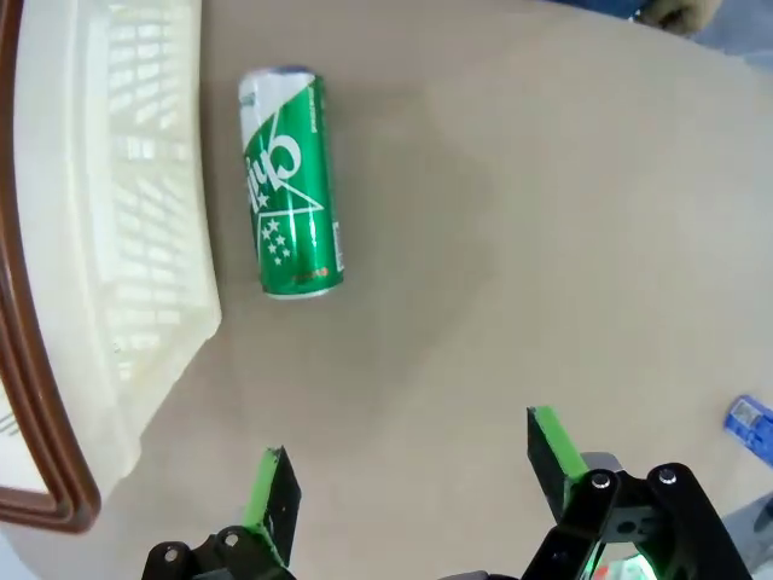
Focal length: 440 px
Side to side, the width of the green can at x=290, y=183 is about 4.8 centimetres.
